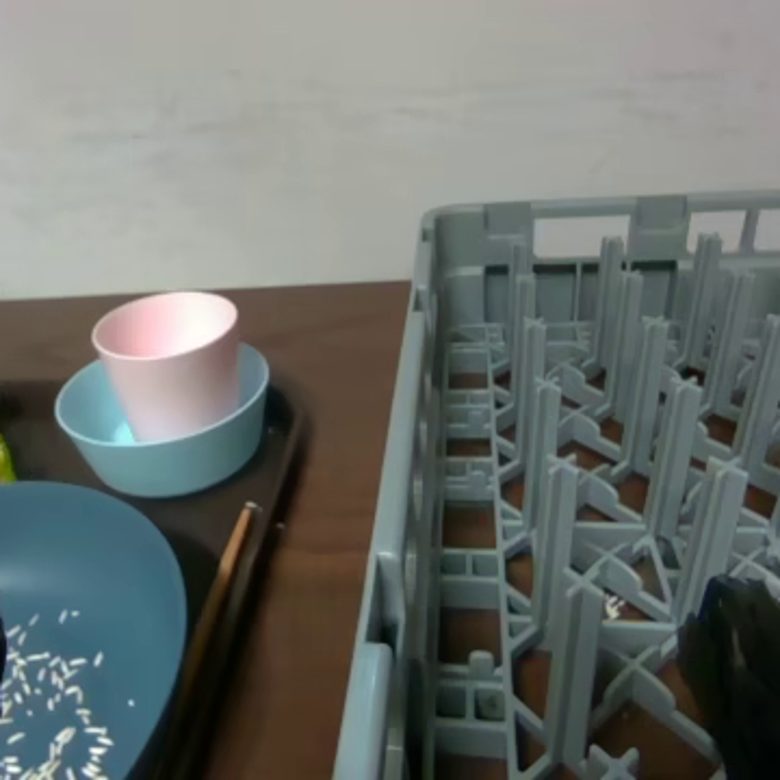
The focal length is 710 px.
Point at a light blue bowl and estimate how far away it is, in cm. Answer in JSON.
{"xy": [174, 466], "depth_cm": 36.1}
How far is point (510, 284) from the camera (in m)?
0.467
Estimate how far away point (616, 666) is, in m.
0.246
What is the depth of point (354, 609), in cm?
30.6
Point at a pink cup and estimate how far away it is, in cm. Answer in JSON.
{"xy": [154, 371], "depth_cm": 34.2}
